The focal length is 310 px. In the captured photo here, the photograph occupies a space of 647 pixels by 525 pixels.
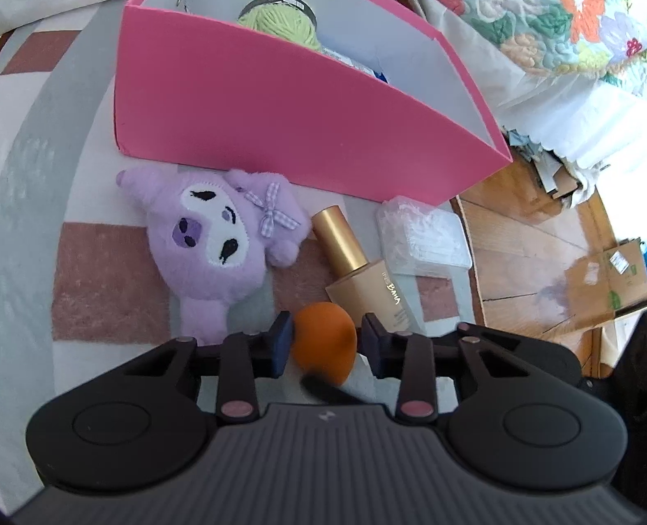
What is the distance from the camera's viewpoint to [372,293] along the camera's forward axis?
7.44 inches

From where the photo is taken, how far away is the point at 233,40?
103 mm

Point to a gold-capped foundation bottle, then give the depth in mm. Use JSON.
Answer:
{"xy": [363, 274], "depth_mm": 191}

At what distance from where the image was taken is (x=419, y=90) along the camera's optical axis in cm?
30.3

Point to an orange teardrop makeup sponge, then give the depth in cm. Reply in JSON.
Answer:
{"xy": [324, 344], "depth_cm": 15.9}

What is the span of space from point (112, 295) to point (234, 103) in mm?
122

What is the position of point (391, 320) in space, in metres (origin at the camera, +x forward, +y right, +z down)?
(0.187, 0.042, 0.037)

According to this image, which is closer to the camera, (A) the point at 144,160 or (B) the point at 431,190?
(A) the point at 144,160

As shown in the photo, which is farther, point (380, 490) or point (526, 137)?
point (526, 137)

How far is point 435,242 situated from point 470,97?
15.5 centimetres

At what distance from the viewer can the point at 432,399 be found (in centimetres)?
6.3

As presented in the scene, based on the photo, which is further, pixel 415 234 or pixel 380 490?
pixel 415 234

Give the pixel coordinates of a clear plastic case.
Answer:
[422, 241]

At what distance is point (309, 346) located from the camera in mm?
160

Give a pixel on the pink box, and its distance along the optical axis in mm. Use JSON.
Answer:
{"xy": [280, 105], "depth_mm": 147}

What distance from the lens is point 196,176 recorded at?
0.15 metres

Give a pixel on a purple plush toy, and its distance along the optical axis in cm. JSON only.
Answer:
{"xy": [217, 246], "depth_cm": 14.3}

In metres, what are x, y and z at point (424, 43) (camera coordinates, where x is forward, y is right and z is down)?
(0.286, 0.122, -0.263)

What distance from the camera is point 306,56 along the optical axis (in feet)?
0.38

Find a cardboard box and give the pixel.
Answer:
(626, 274)

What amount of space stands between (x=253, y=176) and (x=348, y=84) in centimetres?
7.7

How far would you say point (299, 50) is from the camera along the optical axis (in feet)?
0.37

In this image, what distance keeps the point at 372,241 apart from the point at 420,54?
255mm
